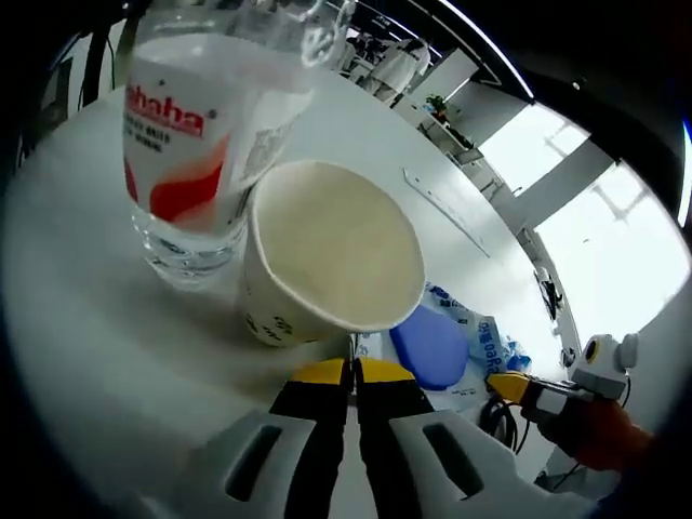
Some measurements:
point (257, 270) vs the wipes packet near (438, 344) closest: Point (257, 270).
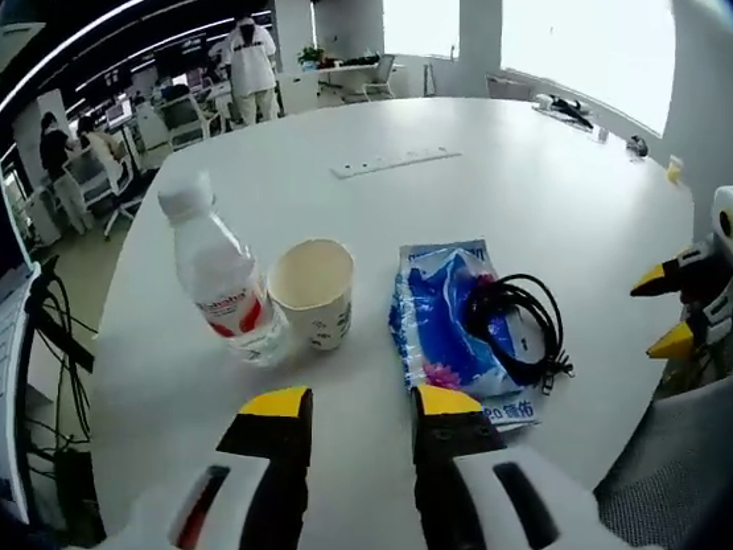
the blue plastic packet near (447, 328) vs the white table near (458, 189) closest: The blue plastic packet.
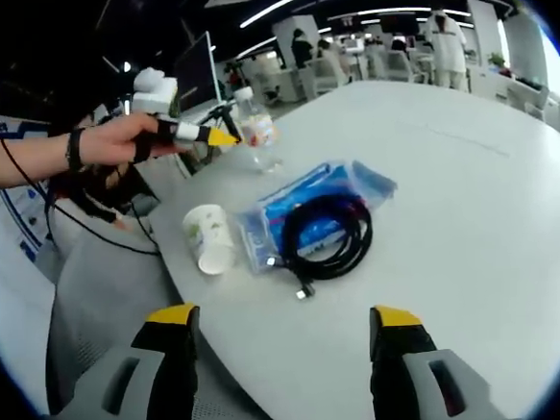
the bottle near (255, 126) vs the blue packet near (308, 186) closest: The blue packet.
